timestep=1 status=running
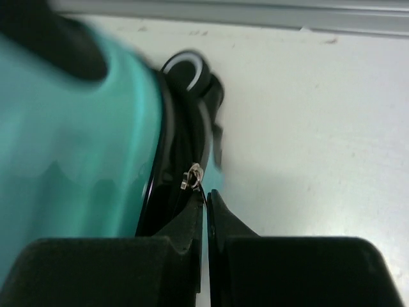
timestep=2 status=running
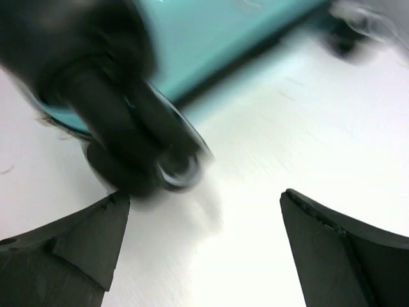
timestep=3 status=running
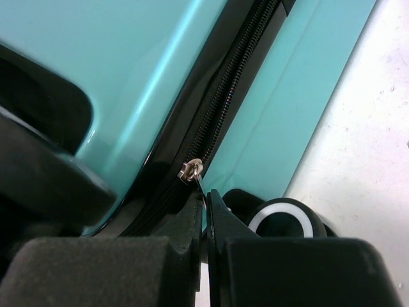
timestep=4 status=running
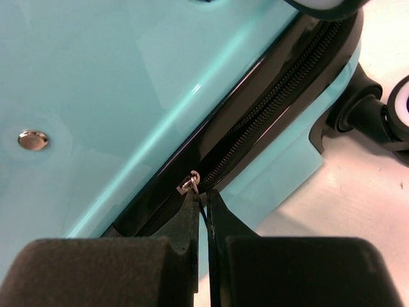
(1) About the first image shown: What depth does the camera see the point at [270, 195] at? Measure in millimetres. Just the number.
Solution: 238
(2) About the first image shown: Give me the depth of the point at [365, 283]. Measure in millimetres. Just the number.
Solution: 29
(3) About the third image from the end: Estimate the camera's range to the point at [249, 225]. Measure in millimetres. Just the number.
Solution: 320
